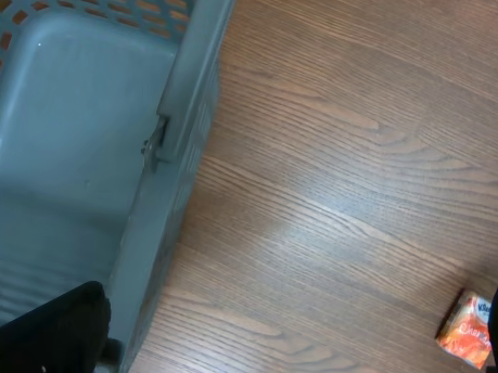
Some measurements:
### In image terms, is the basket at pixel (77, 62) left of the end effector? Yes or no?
yes

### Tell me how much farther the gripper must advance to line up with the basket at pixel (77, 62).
Still 35.4 cm.

